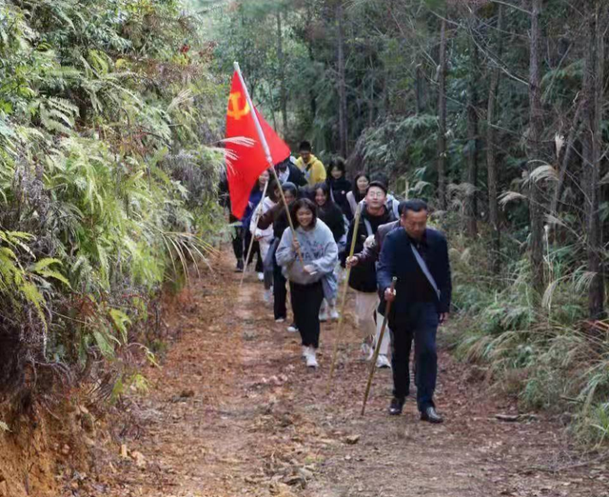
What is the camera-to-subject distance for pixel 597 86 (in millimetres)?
8914

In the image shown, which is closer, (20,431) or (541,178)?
(20,431)

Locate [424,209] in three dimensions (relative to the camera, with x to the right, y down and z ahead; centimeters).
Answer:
(105, -33, 825)

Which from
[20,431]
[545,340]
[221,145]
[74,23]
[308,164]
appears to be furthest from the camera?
[308,164]

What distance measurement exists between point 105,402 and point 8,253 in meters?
2.08

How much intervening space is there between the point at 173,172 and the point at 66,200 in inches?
193

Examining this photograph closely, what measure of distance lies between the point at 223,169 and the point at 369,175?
876 cm

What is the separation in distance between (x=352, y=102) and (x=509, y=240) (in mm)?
13476

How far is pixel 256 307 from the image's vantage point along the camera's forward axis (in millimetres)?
14797

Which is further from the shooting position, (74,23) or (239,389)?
(239,389)

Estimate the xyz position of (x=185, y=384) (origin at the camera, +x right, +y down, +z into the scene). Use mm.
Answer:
(-1252, 1421, 9953)

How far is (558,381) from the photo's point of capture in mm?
8641

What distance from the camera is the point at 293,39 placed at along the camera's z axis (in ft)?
97.3

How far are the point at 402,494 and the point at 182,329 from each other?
6.58 meters

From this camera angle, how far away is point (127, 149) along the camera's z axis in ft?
24.0

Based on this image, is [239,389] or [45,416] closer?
[45,416]

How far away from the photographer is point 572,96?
12.0 meters

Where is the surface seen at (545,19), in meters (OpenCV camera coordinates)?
(3.25, -3.08, 12.80)

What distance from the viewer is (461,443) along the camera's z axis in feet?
25.6

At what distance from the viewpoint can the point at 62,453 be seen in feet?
21.2

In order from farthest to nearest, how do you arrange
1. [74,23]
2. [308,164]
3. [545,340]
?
[308,164] → [545,340] → [74,23]

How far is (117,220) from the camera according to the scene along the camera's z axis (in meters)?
6.31

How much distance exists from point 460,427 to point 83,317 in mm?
3730
